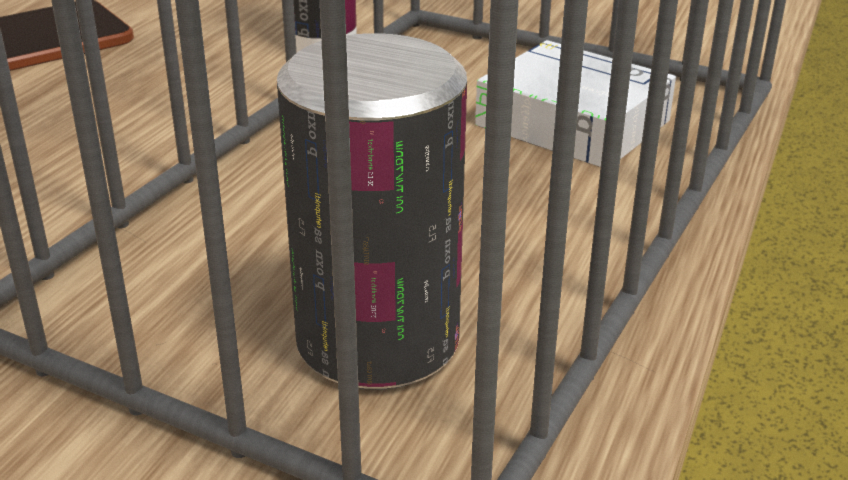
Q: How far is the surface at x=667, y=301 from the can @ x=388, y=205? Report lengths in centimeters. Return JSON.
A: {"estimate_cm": 15.8}
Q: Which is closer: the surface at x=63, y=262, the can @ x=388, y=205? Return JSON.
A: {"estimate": "can @ x=388, y=205"}
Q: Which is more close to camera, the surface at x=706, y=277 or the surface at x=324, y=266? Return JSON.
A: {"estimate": "surface at x=324, y=266"}
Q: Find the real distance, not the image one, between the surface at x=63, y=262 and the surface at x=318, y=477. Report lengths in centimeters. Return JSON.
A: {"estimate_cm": 18.3}
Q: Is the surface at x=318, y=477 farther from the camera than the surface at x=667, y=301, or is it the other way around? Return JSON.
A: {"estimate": "surface at x=667, y=301"}
